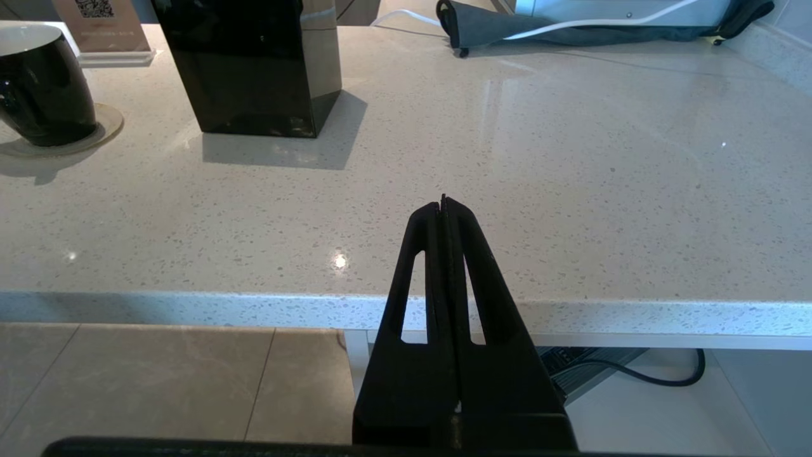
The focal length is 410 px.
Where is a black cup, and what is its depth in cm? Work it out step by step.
Position in the image: (46, 102)
Edges: (48, 26), (48, 146)
Size in pixels = 146 - 26 = 120 px
True size ~ 11.8 cm
Depth = focal length * true size / size in pixels = 410 * 11.8 / 120 = 40.3 cm
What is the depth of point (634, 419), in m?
1.078
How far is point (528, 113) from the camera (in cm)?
50.4
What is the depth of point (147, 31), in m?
0.681
